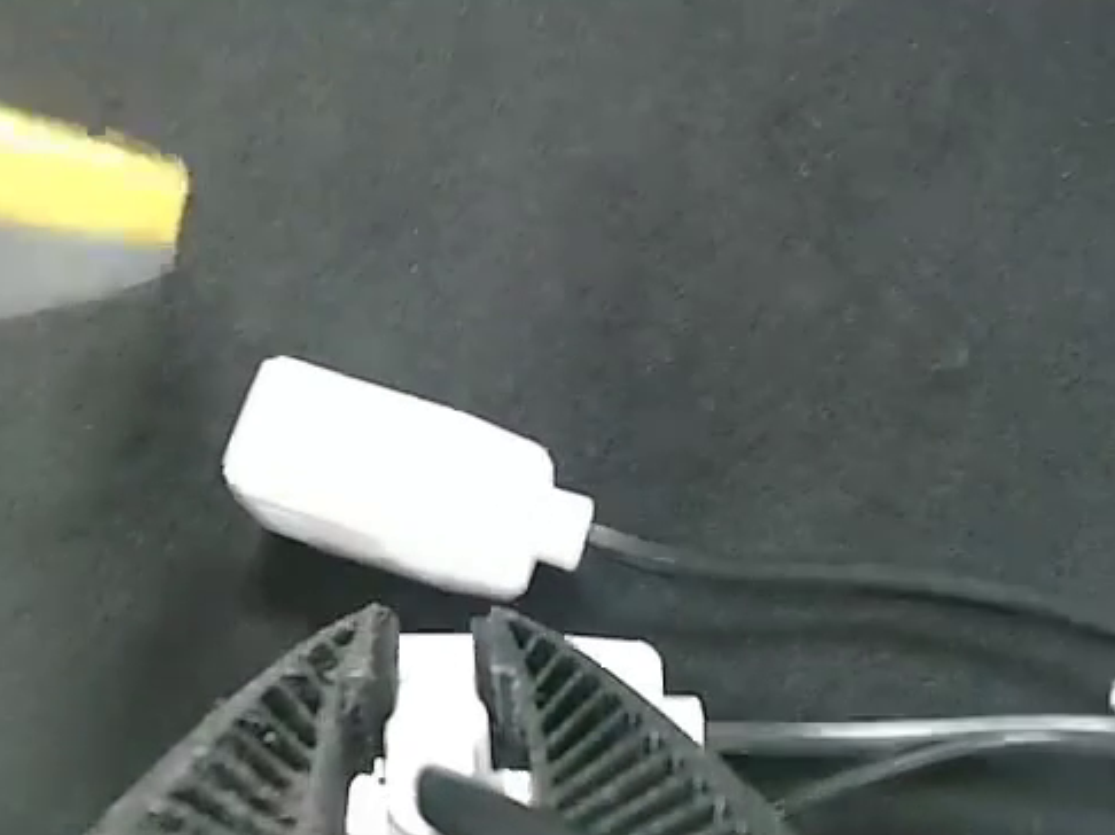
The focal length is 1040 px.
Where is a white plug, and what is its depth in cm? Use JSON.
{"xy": [381, 475], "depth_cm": 15.7}
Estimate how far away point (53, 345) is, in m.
0.203
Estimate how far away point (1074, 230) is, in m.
0.188
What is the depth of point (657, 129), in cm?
20.3
